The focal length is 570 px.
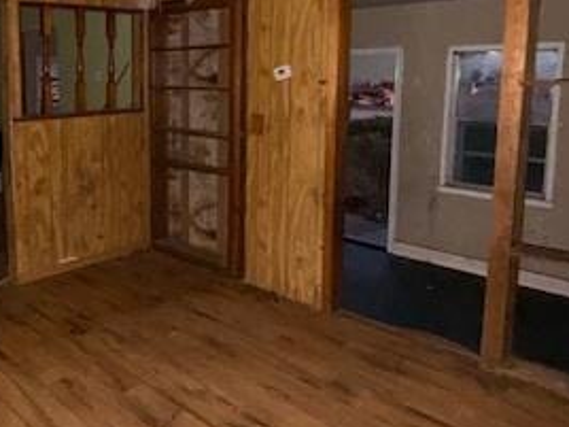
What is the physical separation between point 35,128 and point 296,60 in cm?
183

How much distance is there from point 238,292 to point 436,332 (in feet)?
4.02

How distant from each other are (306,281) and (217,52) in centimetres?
171

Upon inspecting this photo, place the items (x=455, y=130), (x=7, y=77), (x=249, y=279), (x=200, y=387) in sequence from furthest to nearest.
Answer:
(x=455, y=130), (x=249, y=279), (x=7, y=77), (x=200, y=387)

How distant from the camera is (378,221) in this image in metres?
6.48

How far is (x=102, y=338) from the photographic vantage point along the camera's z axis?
3.15 meters

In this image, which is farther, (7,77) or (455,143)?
(455,143)

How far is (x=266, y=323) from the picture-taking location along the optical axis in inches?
140

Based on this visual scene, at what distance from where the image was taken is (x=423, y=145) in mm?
5561

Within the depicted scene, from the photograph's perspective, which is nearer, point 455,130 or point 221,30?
point 221,30

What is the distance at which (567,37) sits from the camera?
186 inches

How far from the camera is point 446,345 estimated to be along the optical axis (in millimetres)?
3510

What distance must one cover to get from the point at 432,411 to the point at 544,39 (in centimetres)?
319

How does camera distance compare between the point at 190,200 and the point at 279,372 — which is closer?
the point at 279,372

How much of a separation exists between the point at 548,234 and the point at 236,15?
9.80 ft

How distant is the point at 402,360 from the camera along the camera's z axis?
3.30 metres

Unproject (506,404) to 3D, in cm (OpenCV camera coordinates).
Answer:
(91, 81, 300)

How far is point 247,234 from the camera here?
4.10 m

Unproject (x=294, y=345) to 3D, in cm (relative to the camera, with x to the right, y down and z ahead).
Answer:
(1, 70, 333)

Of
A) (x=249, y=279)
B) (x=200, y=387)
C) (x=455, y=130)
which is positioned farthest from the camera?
(x=455, y=130)

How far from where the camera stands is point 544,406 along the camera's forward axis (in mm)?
3031

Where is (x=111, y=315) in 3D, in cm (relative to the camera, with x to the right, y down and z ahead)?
(-107, 62, 344)

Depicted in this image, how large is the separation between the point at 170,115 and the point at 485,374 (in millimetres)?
2663
